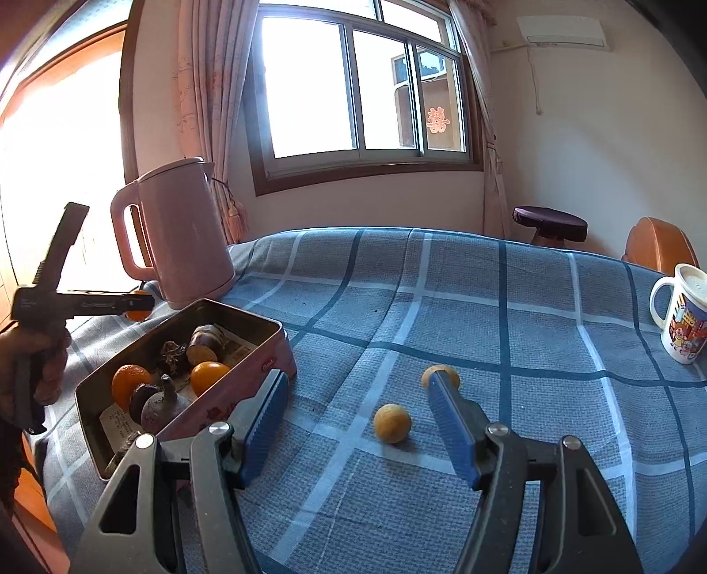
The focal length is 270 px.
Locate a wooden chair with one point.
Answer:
(661, 246)

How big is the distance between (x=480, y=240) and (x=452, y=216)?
67.53 inches

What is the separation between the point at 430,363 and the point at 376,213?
4.429 feet

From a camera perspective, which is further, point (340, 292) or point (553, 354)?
point (340, 292)

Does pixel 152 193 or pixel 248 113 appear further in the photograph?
pixel 248 113

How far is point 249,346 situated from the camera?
0.27 m

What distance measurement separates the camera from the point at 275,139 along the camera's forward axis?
3.493ft

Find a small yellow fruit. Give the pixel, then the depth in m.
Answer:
[392,423], 0.161 m

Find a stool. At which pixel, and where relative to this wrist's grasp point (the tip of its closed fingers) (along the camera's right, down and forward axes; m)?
[550, 222], offset (1.308, -0.587, 1.301)

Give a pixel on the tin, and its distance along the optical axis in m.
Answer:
(248, 380), 0.187 m

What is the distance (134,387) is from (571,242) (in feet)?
8.00

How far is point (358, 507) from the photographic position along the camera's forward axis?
4.93 inches

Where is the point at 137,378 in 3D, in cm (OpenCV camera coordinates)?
(-19.8, 6.7, 17.9)

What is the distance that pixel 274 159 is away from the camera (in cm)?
106.6

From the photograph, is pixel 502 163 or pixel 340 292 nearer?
pixel 340 292

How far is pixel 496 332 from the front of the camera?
10.11 inches

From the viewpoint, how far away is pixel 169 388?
0.478ft

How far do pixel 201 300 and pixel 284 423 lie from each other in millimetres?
187

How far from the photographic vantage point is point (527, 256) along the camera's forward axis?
297 mm

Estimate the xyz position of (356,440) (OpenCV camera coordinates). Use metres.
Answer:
(0.000, 0.093, 0.169)

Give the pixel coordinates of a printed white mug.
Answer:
[682, 314]

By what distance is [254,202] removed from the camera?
41.44 inches
